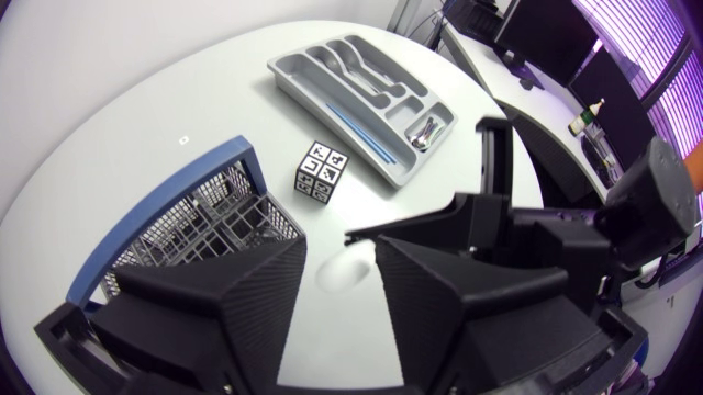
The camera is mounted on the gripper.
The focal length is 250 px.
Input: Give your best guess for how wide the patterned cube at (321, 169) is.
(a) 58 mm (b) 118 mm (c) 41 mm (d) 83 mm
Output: (a)
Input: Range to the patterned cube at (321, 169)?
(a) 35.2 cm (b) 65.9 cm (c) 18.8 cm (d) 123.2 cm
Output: (a)
